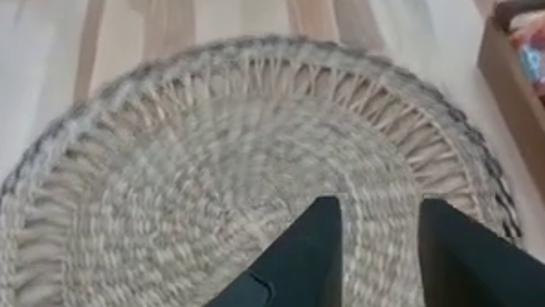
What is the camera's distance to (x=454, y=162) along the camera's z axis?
0.437 metres

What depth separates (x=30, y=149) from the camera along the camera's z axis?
483mm

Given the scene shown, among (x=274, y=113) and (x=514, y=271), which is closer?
(x=514, y=271)

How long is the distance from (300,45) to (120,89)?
158 millimetres

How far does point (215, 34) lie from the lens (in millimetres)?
545

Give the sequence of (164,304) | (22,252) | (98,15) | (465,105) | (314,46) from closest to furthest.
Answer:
(164,304) → (22,252) → (465,105) → (314,46) → (98,15)

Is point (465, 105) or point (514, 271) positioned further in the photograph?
point (465, 105)

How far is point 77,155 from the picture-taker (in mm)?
476

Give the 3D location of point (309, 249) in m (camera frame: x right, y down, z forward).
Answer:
(0.005, 0.013, 0.084)

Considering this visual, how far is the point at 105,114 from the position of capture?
0.497m

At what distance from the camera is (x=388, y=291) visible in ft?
1.260

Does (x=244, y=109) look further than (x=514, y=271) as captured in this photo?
Yes

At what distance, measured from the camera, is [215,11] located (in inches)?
22.14

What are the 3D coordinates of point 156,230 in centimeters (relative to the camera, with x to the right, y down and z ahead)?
(-7.9, 5.3, 42.9)

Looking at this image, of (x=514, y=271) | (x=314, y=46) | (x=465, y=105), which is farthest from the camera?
(x=314, y=46)

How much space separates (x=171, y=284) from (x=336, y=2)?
302mm

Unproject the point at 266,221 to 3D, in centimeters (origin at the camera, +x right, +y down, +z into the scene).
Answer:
(-0.3, 4.7, 42.3)

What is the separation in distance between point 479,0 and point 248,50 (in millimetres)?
223

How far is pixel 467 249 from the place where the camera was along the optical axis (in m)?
0.082

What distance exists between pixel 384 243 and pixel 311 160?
0.086 m

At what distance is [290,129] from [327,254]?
1.278 ft

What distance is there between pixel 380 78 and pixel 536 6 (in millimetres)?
135

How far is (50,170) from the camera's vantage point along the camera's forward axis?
471mm
